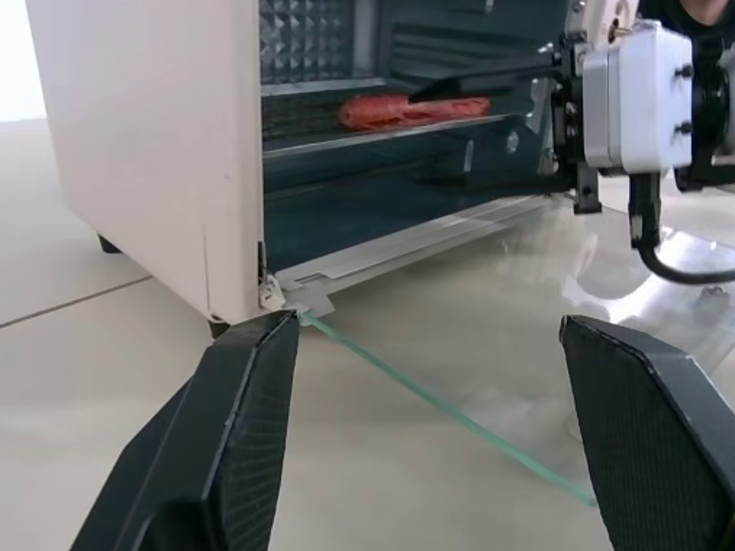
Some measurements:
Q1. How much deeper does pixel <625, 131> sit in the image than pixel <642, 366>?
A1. By about 16.1 centimeters.

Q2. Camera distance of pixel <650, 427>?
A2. Depth: 6.8 centimeters.

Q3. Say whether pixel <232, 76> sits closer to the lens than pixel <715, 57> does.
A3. Yes

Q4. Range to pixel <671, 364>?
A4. Roughly 7.3 centimeters.

